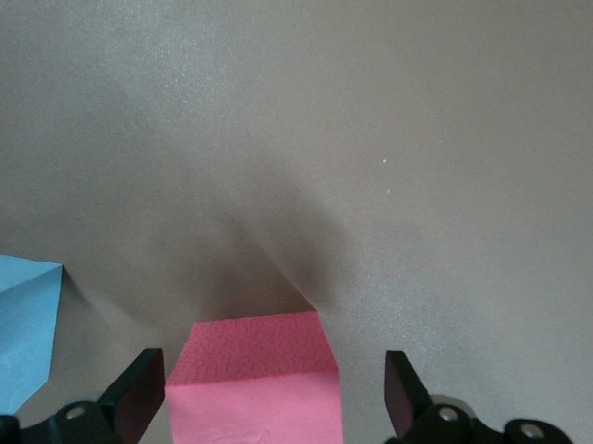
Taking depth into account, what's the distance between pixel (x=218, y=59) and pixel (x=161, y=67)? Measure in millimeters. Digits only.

25

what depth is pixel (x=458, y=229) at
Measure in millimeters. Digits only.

188

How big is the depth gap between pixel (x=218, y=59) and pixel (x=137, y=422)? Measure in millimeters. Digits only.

44

